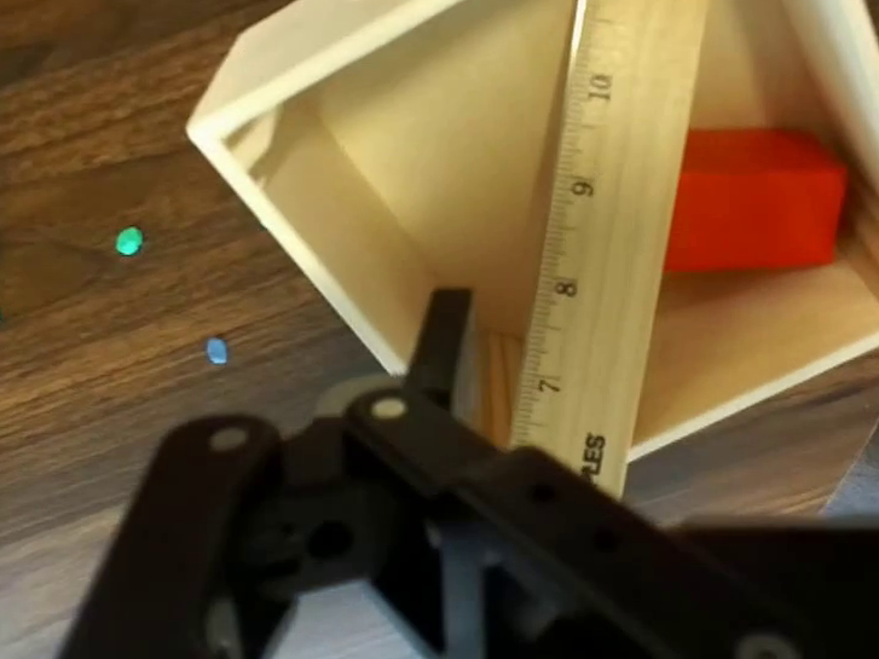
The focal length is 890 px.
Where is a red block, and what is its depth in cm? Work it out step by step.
Position in the image: (759, 200)
Endpoints: (757, 128), (757, 269)
Size in pixels = 269 - 128 = 141 px
True size ≈ 3.9 cm
Distance from the camera = focal length * true size / size in pixels = 890 * 3.9 / 141 = 24.6 cm
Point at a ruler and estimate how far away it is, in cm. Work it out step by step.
Position in the image: (607, 212)
Endpoints: (553, 184), (674, 206)
Size in pixels = sqrt((674 - 553)^2 + (206 - 184)^2) = 123 px
True size ≈ 3.0 cm
Distance from the camera = focal length * true size / size in pixels = 890 * 3.0 / 123 = 21.7 cm
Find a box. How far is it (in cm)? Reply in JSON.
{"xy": [306, 46], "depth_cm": 18.2}
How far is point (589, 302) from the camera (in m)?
0.221
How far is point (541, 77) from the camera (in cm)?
24.1
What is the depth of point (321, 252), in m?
0.198
